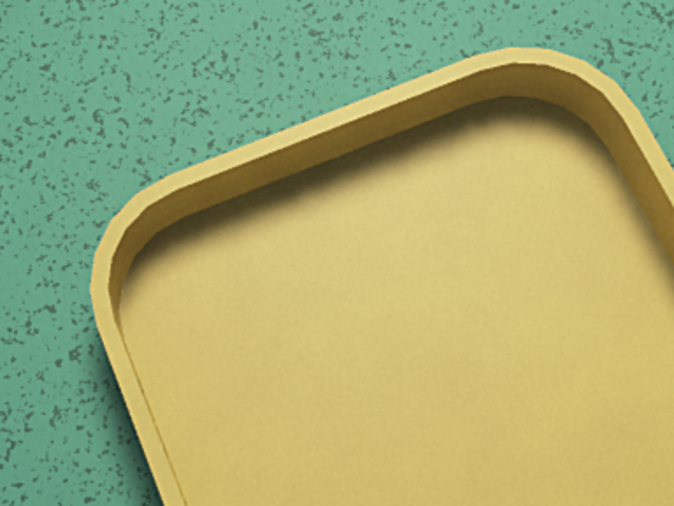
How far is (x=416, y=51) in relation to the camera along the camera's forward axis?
553 millimetres

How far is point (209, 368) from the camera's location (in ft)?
1.646

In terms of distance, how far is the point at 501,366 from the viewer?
0.503 meters

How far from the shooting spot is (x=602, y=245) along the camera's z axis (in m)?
0.520

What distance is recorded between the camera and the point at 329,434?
0.493m

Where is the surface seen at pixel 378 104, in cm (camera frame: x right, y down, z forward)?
(1.6, -5.7, 51.1)

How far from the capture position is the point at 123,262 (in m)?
0.506

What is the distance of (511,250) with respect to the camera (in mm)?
519

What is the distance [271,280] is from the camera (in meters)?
0.514

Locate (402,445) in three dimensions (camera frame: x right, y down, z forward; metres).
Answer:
(0.024, 0.071, 0.492)

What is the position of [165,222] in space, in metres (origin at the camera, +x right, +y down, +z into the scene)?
(-0.067, -0.012, 0.518)

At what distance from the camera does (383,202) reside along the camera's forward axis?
1.726ft
